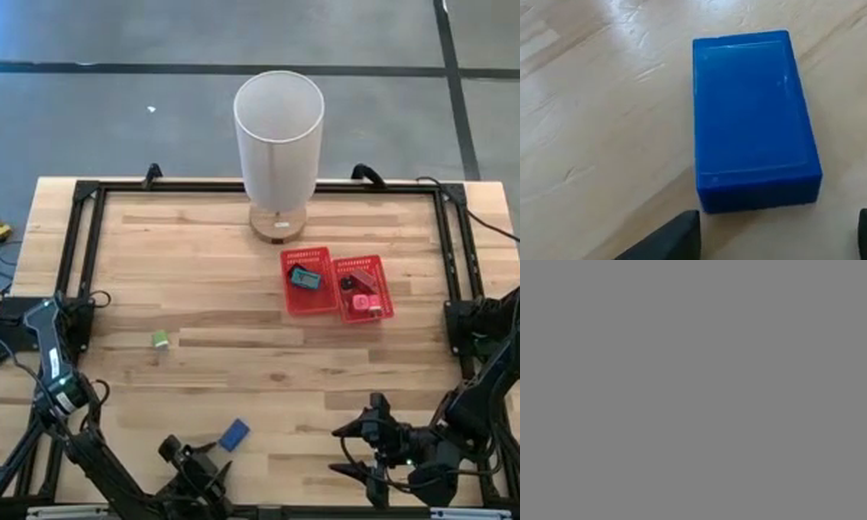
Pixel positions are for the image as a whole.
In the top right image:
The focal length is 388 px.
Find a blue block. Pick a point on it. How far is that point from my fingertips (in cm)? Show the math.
Where the fingertips would meet: at (775, 229), depth ~ 11.0 cm
Blue block: at (753, 118), depth ~ 11.4 cm
Ahead = object depth - fingertip depth = 11.4 - 11.0 = 0.4 cm
Right of the fingertips ~ -0.6 cm
Down from the fingertips ~ -3.2 cm
Total distance = sqrt(ahead**2 + right**2 + down**2) = sqrt(0.4**2 + (-0.6)**2 + (-3.2)**2) = 3.3 cm
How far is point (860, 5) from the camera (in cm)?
15.9
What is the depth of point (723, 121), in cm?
11.5
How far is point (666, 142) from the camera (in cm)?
12.8
